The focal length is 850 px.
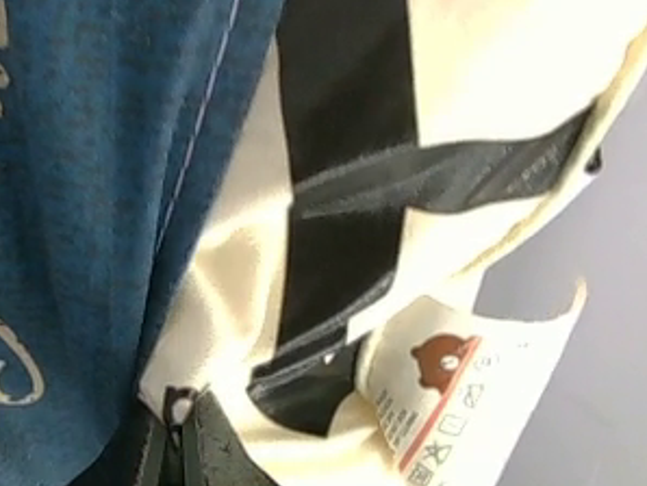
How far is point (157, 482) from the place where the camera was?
99 millimetres

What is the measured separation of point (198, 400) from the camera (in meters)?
0.132

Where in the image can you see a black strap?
(352, 72)

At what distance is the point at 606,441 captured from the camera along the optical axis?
86.8 cm

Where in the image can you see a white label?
(454,398)

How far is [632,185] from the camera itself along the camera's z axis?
84.4 centimetres

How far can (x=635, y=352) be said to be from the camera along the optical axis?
0.849 metres

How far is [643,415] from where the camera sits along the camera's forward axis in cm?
84.9

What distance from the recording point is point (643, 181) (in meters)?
0.839
